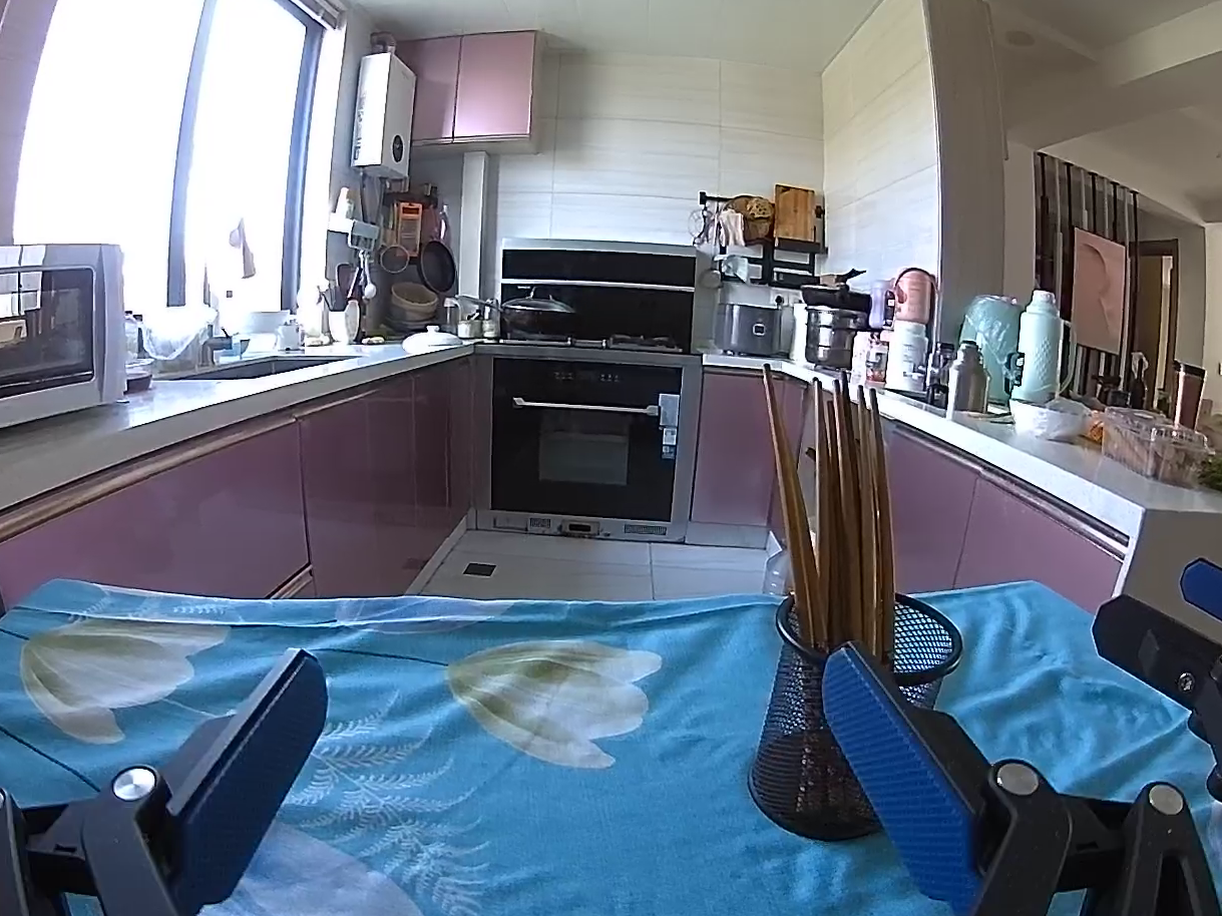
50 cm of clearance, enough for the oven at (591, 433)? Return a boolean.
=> false
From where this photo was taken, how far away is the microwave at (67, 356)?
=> ~65.4 cm
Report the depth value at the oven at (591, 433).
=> ~249.6 cm
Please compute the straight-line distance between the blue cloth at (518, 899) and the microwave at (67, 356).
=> ~90.4 cm
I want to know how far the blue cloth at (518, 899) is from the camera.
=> ~20.8 cm
